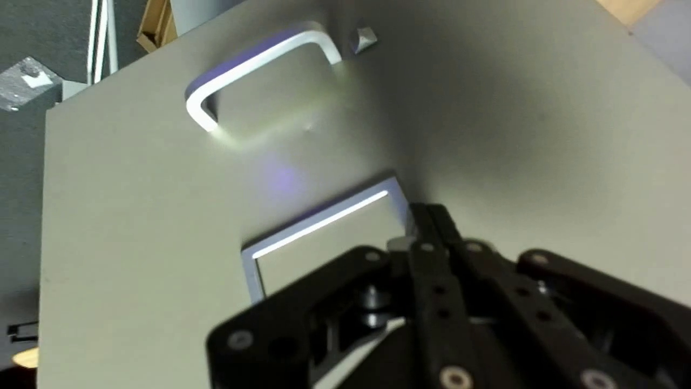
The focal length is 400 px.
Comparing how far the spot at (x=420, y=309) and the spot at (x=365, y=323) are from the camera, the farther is the spot at (x=365, y=323).
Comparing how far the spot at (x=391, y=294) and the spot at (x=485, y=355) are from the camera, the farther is the spot at (x=391, y=294).
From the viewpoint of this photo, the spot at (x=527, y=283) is 0.101 m away.
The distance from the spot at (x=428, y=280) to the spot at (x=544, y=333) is 0.028 m.
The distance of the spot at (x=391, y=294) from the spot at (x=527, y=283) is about 0.040 m.
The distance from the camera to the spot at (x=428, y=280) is 0.101 m.
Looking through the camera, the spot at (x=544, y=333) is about 0.082 m away.
